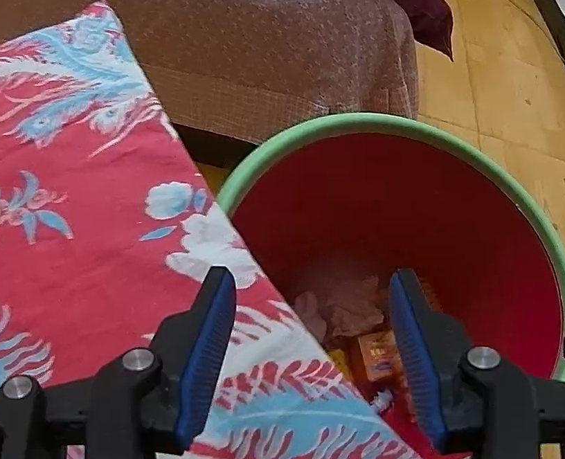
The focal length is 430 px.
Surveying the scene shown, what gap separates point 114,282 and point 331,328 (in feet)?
0.972

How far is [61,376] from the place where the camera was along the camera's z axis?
0.164 m

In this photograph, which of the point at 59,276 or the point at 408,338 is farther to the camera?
the point at 59,276

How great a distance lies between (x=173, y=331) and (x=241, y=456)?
95mm

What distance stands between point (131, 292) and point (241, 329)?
0.054m

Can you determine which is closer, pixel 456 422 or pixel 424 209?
pixel 456 422

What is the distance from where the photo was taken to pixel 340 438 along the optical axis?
0.164m

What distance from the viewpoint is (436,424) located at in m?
0.070

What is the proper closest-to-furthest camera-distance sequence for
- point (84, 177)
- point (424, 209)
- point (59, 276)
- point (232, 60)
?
point (59, 276), point (84, 177), point (424, 209), point (232, 60)

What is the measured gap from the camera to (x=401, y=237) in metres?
0.379

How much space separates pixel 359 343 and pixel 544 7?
6.660ft

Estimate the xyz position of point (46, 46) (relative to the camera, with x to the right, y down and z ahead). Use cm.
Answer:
(-18.8, -13.4, 27.3)

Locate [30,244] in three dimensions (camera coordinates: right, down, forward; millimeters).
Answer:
(-131, 12, 194)

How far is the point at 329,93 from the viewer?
63.8 cm

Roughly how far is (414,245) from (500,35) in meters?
1.485

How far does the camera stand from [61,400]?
75mm

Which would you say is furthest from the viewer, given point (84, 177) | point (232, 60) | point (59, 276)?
point (232, 60)

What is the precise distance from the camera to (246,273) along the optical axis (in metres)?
0.200

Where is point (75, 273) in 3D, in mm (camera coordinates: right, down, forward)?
(-101, 24, 190)

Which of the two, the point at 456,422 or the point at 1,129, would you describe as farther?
the point at 1,129

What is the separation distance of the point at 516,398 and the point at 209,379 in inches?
2.50

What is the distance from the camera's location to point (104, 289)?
7.41 inches

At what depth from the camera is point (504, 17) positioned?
4.931 feet
